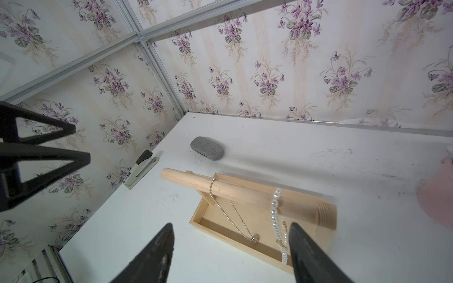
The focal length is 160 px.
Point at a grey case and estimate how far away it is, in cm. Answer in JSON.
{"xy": [203, 145], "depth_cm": 60.7}
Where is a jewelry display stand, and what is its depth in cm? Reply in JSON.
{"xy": [307, 209], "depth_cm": 15.4}
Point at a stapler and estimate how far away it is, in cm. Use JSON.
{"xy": [145, 162], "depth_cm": 64.8}
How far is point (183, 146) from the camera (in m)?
0.704
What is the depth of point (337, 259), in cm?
31.0
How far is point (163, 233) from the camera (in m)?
0.083
